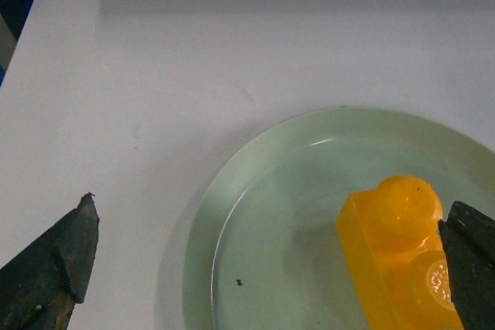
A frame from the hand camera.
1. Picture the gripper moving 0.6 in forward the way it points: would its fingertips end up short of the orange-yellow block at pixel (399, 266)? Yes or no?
yes
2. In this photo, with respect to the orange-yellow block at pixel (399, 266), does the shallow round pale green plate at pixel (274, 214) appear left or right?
left
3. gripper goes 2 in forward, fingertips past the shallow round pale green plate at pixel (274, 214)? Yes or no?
no
